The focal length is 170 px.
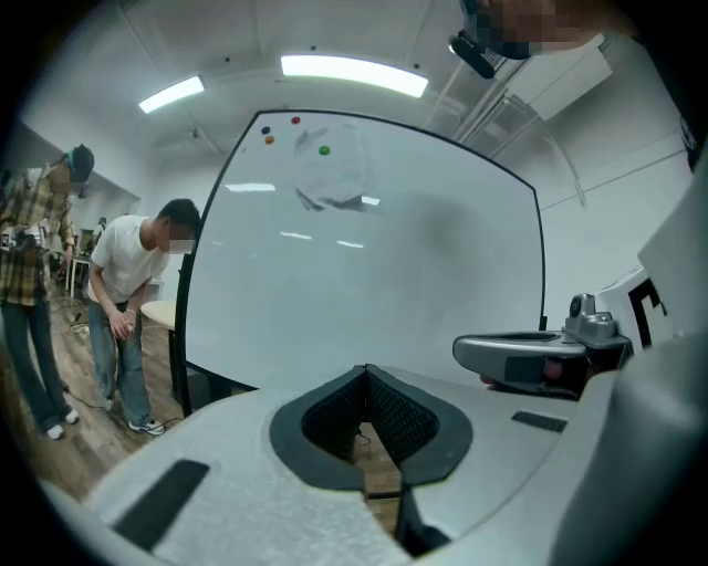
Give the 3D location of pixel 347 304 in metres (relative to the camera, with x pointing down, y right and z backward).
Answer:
(0.051, -0.027, -0.389)

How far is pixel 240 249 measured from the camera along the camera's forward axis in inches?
14.69

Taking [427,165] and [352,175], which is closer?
[352,175]

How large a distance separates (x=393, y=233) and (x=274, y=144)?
462mm

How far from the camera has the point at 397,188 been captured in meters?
0.42

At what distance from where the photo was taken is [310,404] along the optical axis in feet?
0.20

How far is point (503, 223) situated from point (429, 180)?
305 mm

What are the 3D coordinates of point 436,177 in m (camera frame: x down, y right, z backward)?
(-0.323, 0.235, -0.434)

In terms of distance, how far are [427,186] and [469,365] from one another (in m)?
0.48

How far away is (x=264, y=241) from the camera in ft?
1.25

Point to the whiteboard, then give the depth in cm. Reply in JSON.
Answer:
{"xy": [366, 265], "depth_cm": 39.8}

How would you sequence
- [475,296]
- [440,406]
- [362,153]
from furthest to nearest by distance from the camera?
[475,296] → [362,153] → [440,406]

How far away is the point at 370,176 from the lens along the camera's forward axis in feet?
1.36

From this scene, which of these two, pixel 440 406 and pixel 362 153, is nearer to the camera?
pixel 440 406

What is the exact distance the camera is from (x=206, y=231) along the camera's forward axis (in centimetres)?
36.5

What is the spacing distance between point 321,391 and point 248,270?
406 millimetres

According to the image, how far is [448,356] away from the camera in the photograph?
1.320 ft

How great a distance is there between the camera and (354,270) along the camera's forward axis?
0.40m
